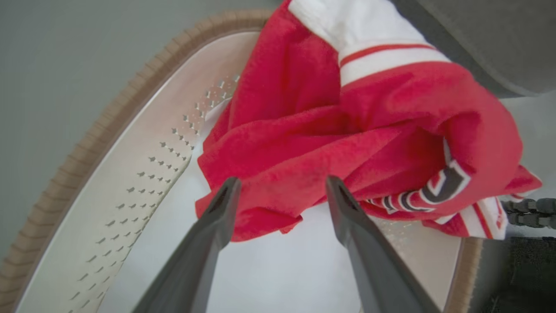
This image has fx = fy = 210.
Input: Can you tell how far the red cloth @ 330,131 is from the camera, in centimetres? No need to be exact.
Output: 13
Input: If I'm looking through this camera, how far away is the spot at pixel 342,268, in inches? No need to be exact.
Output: 8
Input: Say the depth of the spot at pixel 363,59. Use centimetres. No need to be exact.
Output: 11
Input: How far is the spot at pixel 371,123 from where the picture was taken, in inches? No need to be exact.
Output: 4
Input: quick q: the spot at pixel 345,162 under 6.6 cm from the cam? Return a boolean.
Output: false
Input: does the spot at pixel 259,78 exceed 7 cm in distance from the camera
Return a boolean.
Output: true
